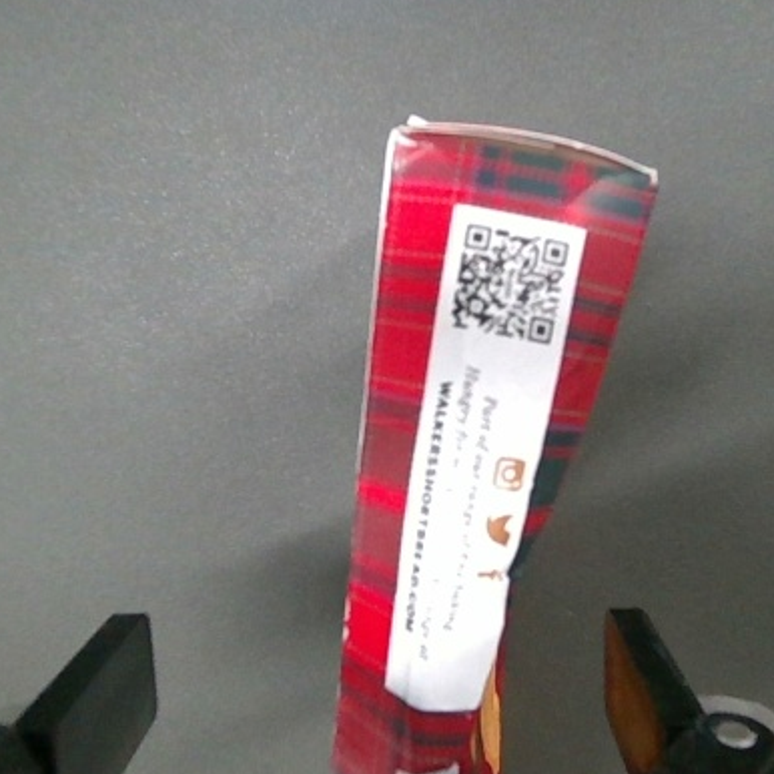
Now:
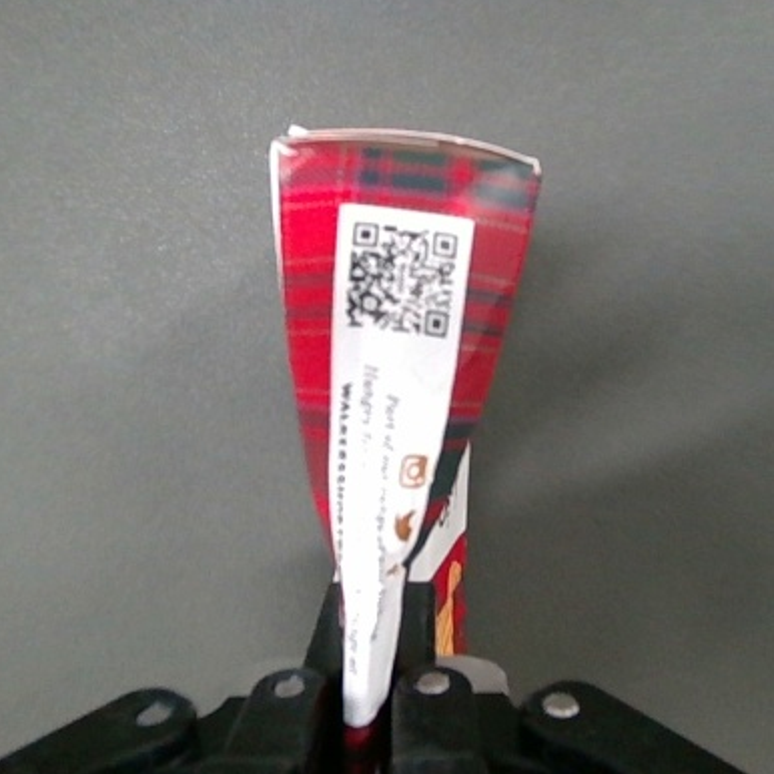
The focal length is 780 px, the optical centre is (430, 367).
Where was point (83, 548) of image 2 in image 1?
[94, 570]
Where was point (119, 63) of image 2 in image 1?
[133, 60]
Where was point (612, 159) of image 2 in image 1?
[655, 157]
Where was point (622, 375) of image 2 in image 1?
[666, 387]
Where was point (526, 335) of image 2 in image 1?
hidden
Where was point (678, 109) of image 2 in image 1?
[726, 103]
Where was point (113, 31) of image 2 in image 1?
[127, 26]
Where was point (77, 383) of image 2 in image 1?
[89, 397]
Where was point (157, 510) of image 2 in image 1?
[172, 530]
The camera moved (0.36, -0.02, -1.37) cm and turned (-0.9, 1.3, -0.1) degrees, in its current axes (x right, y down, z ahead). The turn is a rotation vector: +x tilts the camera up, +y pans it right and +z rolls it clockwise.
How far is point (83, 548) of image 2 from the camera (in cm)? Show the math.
Same point in image 1: (94, 570)
Lens distortion: small
Without the rotation = (94, 570) rotated by (0.9, -1.3, 0.1) degrees = (74, 558)
Parallax in y = 558 - 548 = 10 px
Pixels from centre = 558 - 367 = 191 px
Depth = (focal length * move down - pixels from centre * move ahead) / parallax = (780 * (-0.02) - 191 * (-1.37)) / 10 = (-15.6 - (-261.67)) / 10 = 246.07 / 10 = 24.6 cm
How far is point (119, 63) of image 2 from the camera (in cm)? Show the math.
Same point in image 1: (133, 60)
Lens distortion: small
Without the rotation = (133, 60) rotated by (0.9, -1.3, 0.1) degrees = (111, 42)
Parallax in y = 42 - 63 = -21 px
Pixels from centre = 42 - 367 = -325 px
Depth = (focal length * move down - pixels from centre * move ahead) / parallax = (780 * (-0.02) - (-325) * (-1.37)) / (-21) = (-15.6 - 445.25) / (-21) = -460.85 / (-21) = 21.9 cm
